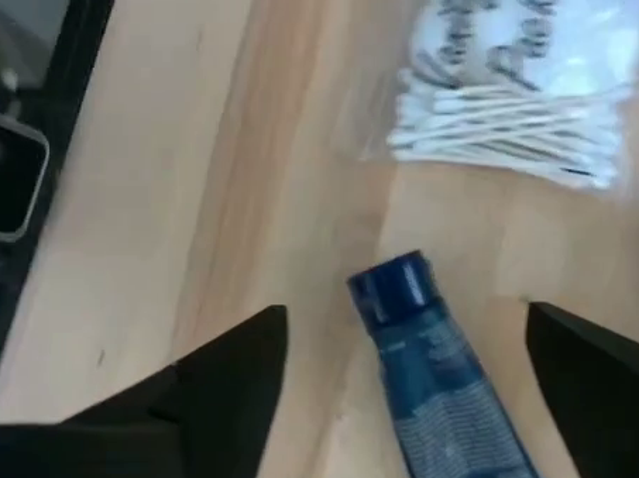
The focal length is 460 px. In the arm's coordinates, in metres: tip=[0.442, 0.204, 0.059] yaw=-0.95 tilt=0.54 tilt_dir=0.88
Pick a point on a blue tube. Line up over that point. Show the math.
Blue tube: pixel (446, 381)
Going straight down, the gripper lands at: (426, 330)
Error right in the picture: about 0.006 m
Error up in the picture: about -0.017 m
Picture right, in the arm's axes = (cos(yaw), sin(yaw)) = (cos(-0.95), sin(-0.95)) = (0.582, -0.813)
Picture up, in the arm's axes = (-sin(yaw), cos(yaw)) = (0.813, 0.582)
Move = error right * picture right + error up * picture up = 0.006 * (0.582, -0.813) + (-0.017) * (0.813, 0.582) = (-0.010, -0.015) m
New position = tip + move = (0.442, 0.204) + (-0.010, -0.015) = (0.432, 0.189) m
Length of the move = sqrt((-0.010)^2 + (-0.015)^2) = 0.018 m
Lined up before the move (within 0.02 m)? 0.018 < 0.02, so yes
